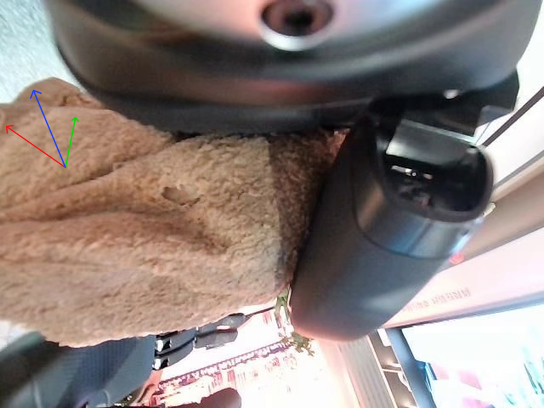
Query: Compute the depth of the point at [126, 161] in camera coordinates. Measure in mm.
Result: About 75 mm from the camera.
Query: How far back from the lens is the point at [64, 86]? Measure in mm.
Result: 84 mm, roughly.
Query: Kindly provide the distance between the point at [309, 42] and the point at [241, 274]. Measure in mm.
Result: It comes to 58 mm.
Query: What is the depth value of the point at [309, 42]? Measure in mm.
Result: Looks like 47 mm.
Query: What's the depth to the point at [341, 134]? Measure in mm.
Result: Close to 72 mm.
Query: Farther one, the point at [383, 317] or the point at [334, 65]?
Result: That would be the point at [383, 317].
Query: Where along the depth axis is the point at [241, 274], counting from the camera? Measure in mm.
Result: The camera is 73 mm from the point at [241, 274].
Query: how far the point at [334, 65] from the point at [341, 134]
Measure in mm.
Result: Approximately 23 mm.
